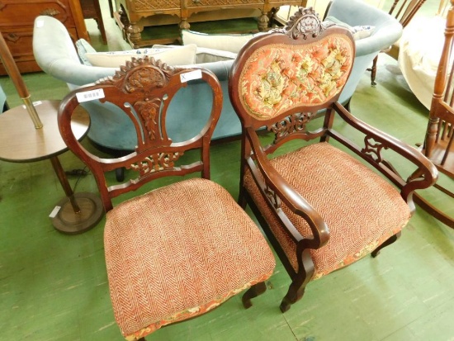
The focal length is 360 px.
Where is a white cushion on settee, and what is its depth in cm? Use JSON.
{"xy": [151, 52], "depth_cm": 143.7}
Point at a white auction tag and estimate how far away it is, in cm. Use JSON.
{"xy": [90, 95], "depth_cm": 95.2}
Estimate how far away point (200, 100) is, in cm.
150.9
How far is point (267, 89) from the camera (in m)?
1.148
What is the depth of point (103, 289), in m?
1.346
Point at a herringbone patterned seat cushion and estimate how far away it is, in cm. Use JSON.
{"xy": [180, 254], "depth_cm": 102.5}
